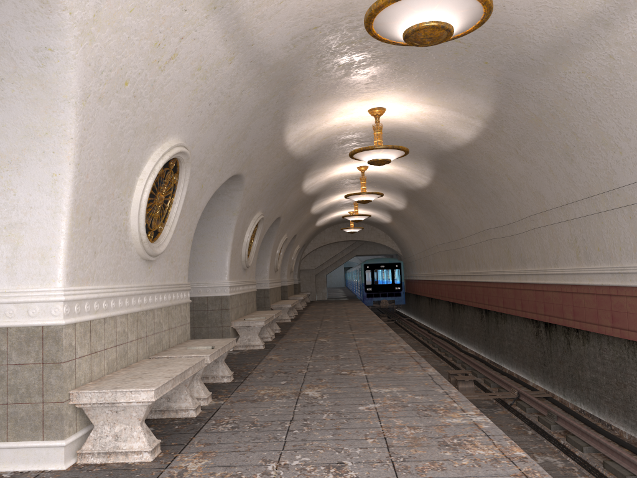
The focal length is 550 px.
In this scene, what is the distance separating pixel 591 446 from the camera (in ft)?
21.9

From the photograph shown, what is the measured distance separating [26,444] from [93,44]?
2691 mm

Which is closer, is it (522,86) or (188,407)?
(188,407)

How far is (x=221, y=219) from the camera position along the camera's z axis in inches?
379

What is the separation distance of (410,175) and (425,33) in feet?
33.0

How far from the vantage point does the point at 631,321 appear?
6.93 meters

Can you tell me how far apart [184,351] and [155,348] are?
30 cm

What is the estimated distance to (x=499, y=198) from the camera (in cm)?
1083

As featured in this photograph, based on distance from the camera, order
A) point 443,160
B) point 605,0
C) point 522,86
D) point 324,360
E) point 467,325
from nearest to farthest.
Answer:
1. point 605,0
2. point 522,86
3. point 324,360
4. point 443,160
5. point 467,325

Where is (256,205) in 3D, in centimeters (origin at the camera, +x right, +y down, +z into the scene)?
(-121, -66, 1078)

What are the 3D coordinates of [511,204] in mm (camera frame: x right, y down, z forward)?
(3644, -651, 10408)

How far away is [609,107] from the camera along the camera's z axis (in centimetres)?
604

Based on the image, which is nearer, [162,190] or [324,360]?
[162,190]

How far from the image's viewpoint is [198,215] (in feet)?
23.6

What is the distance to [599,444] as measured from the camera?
6560mm

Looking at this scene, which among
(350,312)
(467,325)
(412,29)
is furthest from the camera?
(350,312)

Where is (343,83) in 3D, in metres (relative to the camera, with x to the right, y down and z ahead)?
(0.35, -2.18, 7.73)

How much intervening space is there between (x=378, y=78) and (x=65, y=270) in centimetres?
532

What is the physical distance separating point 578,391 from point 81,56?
8.53 metres

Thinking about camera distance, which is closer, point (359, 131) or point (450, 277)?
point (359, 131)

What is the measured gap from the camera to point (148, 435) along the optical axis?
3.95 meters

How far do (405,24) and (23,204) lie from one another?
3104mm

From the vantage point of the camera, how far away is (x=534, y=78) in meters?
6.60
